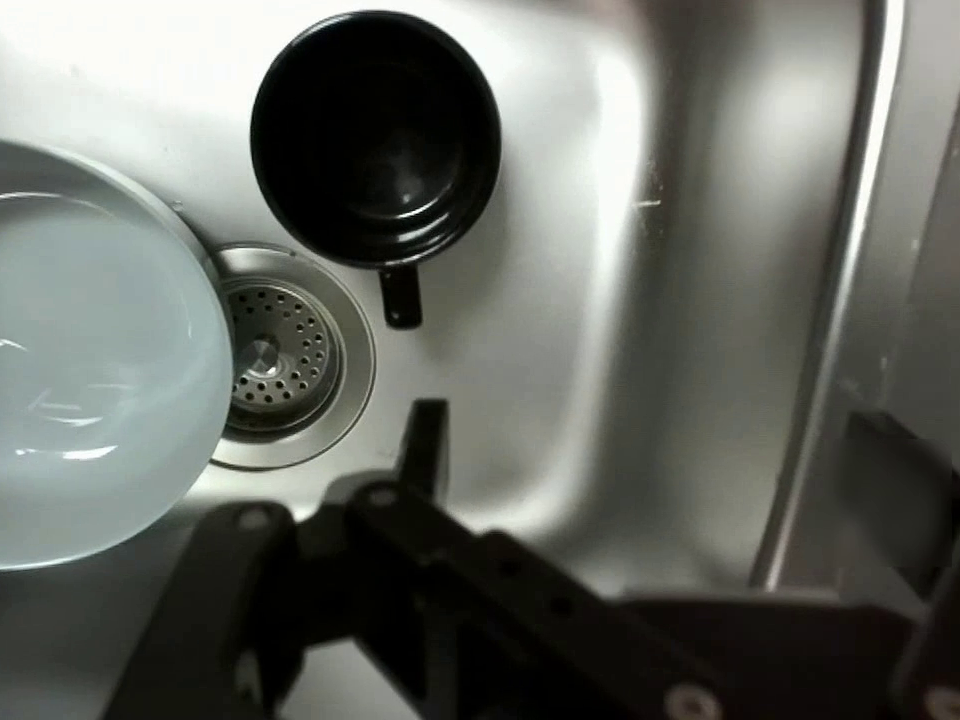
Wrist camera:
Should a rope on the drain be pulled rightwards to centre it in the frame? Yes
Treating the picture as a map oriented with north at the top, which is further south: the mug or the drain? The drain
